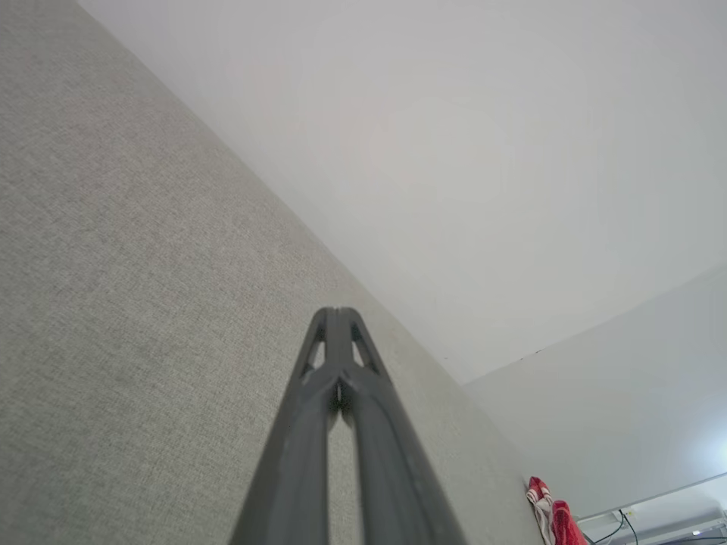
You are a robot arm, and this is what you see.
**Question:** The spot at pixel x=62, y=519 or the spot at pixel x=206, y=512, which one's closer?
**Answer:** That's the spot at pixel x=62, y=519.

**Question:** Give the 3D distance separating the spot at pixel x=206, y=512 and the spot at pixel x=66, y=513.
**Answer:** 6.1 centimeters

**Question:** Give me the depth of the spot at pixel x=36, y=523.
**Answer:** Roughly 12.4 centimeters from the viewpoint.

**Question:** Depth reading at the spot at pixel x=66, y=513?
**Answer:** 13.3 centimeters or so.

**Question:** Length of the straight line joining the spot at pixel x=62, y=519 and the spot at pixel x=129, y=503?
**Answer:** Best guess: 2.5 centimeters.

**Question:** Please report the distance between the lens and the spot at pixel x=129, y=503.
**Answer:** Its depth is about 15.1 centimeters.

